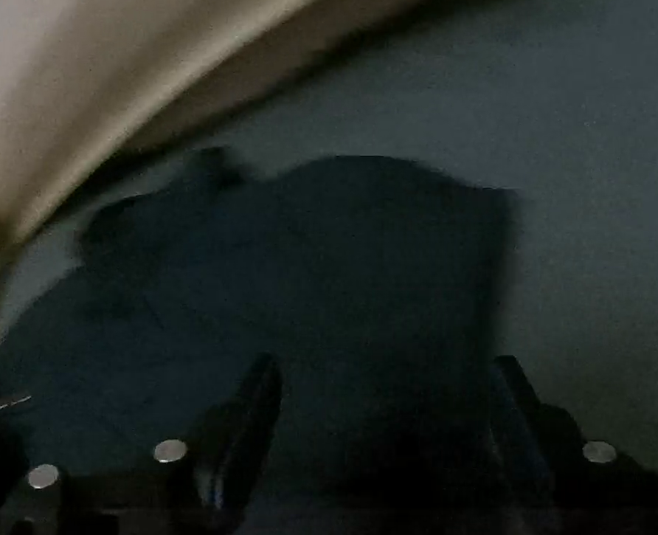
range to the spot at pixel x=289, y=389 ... 21 cm
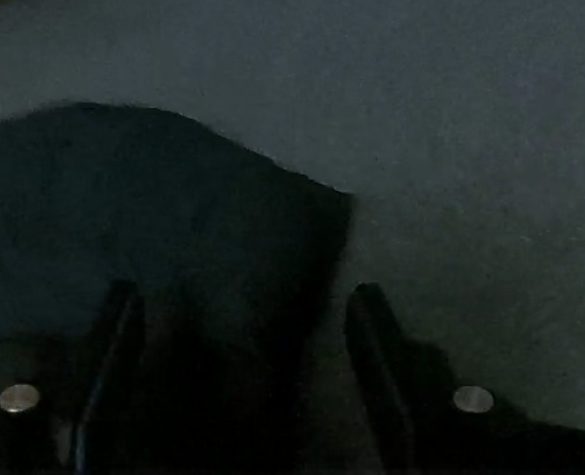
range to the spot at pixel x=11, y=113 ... 26 cm
